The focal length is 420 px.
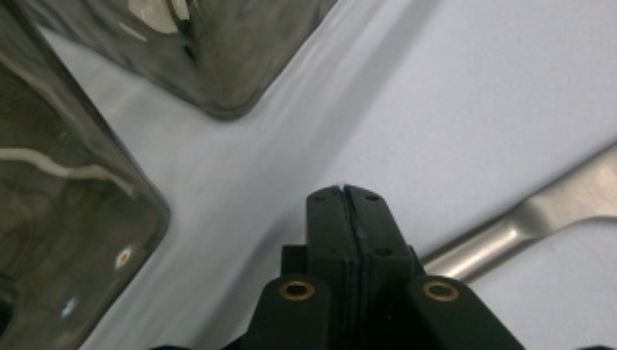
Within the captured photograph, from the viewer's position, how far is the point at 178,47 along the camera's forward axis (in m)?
0.105

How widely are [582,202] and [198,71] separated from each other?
10.9 centimetres

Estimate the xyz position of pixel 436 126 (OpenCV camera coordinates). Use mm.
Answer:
(38, -15, 128)

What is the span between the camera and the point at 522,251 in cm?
11.1

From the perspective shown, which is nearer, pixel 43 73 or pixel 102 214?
pixel 43 73

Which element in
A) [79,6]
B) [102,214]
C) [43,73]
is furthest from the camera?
[79,6]

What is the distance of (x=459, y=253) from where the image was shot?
10.8 cm

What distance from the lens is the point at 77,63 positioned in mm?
143

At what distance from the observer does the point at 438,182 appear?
12.0 centimetres

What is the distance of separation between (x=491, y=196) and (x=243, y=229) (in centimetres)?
7.0

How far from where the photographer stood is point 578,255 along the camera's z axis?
0.110 meters

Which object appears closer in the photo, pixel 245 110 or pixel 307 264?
pixel 307 264

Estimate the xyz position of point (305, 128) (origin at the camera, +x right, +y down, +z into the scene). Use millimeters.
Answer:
(-1, -14, 130)

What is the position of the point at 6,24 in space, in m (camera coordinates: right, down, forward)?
(-0.040, -0.020, 0.056)

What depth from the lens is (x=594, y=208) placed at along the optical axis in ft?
0.375

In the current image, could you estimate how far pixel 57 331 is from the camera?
0.094 m

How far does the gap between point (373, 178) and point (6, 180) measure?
3.42 inches

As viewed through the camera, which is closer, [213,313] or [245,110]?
[213,313]

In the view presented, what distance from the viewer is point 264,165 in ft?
0.409

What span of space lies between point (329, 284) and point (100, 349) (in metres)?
0.068

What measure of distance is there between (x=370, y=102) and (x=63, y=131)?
8.8 centimetres

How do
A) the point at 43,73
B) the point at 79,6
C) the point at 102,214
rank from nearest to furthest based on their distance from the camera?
the point at 43,73 → the point at 102,214 → the point at 79,6
